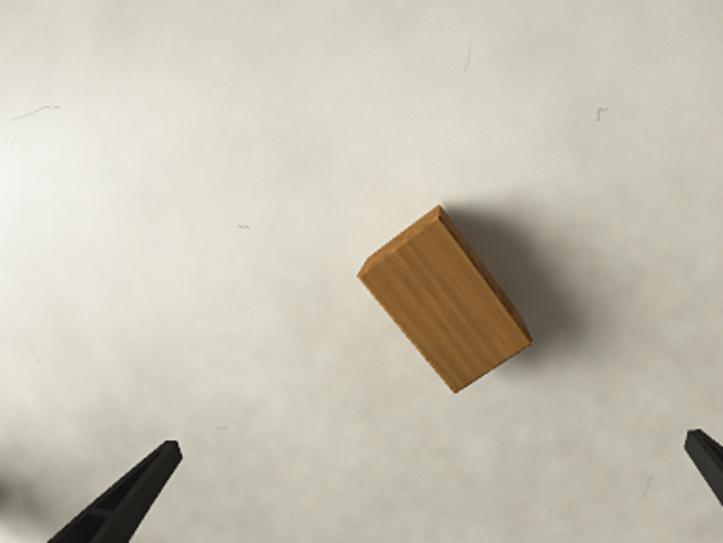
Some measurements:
Along the camera's viewing axis, the block at pixel (444, 300) is 15.7 centimeters out.
Of point (663, 37) and point (291, 340), the camera is farther from point (291, 340).
The camera is separated from point (14, 388) by 23.4 centimeters.
A string stretched from the block at pixel (444, 300) to point (14, 388) would measure 24.8 centimeters.
Comparing point (42, 274) and point (608, 299), the smaller distance from the camera belongs to point (608, 299).
